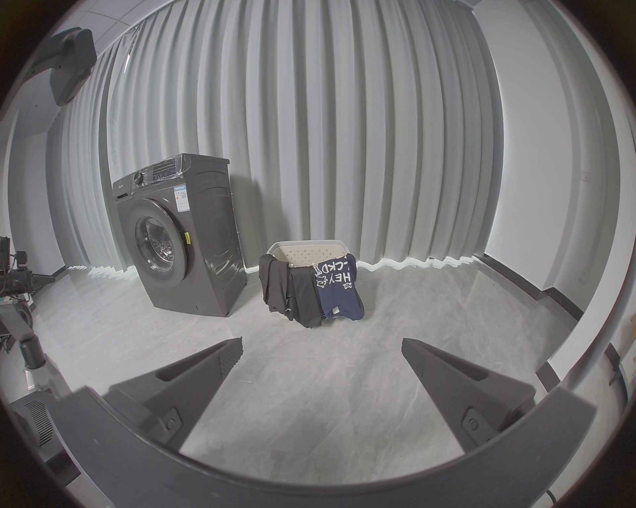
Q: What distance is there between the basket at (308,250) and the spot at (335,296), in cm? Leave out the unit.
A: 32.7
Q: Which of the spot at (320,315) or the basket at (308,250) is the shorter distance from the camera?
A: spot at (320,315)
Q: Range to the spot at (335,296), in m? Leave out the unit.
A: 0.726
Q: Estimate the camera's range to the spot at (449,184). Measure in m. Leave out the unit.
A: 1.096
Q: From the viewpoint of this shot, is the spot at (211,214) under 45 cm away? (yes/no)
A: No
